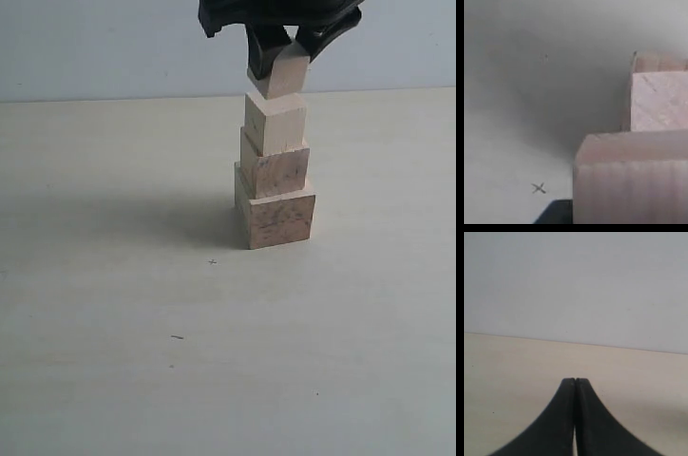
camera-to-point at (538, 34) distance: 373 mm
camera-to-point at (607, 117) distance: 363 mm
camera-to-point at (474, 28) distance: 379 mm
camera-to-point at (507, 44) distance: 375 mm
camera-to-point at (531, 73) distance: 372 mm
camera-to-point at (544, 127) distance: 369 mm
